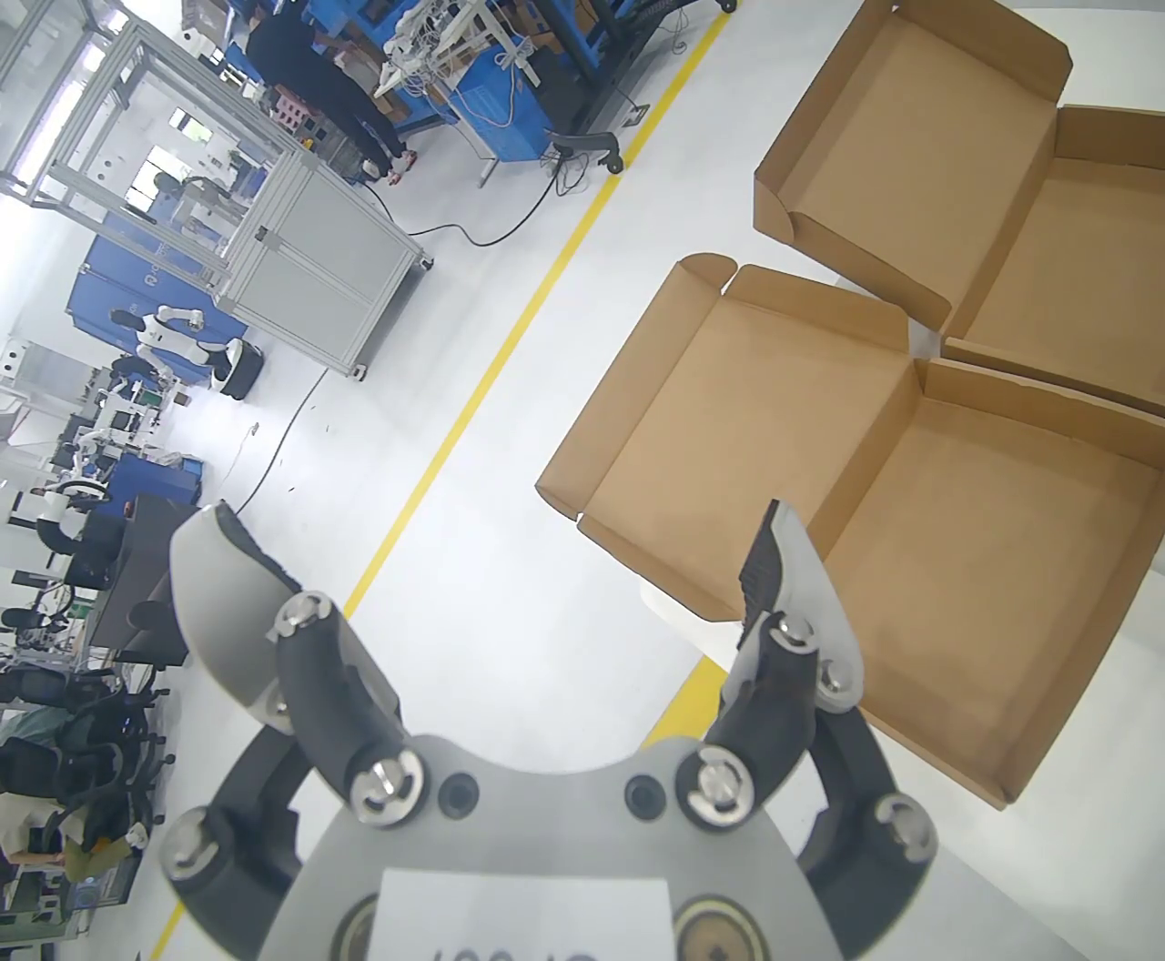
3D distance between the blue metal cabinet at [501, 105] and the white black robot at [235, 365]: 352.4 cm
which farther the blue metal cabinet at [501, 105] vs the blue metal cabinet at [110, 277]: the blue metal cabinet at [110, 277]
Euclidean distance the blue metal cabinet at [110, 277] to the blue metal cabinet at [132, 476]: 202.5 cm
